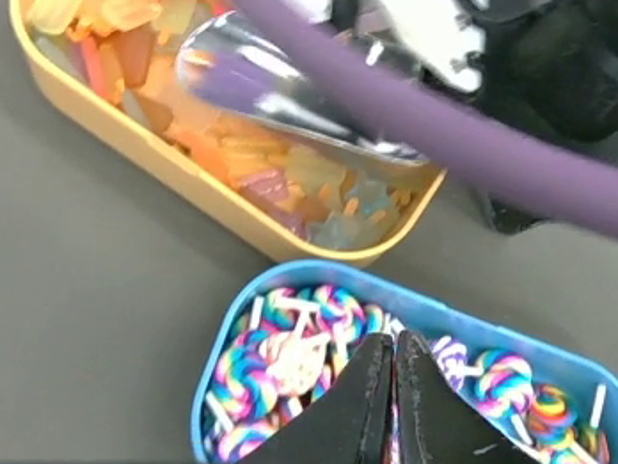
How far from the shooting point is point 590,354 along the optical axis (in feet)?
1.105

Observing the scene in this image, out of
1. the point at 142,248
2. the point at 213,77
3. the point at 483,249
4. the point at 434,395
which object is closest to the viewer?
the point at 434,395

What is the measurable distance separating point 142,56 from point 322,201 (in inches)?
4.04

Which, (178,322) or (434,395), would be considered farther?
(178,322)

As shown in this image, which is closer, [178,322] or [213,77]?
[213,77]

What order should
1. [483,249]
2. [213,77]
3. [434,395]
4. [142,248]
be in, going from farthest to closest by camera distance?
[483,249]
[142,248]
[213,77]
[434,395]

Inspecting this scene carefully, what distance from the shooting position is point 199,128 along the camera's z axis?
32.0 cm

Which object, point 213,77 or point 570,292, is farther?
point 570,292

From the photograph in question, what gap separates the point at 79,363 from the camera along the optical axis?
291 mm

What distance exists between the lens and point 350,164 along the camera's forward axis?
31.8 cm

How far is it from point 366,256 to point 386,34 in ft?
0.301

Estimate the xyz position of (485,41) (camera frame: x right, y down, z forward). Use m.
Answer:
(0.062, -0.067, 0.241)

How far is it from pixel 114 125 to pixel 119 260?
58 millimetres

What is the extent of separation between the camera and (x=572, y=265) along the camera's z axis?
1.152 feet

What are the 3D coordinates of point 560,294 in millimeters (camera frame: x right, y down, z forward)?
(129, 32, 344)

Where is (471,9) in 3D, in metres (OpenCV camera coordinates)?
(0.057, -0.077, 0.240)

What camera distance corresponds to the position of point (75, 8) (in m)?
0.312

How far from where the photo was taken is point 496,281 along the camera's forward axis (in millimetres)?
339

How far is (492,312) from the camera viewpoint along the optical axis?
0.334 meters

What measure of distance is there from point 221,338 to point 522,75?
0.144 meters

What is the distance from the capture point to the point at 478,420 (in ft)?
0.301

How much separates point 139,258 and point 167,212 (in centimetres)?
2.5
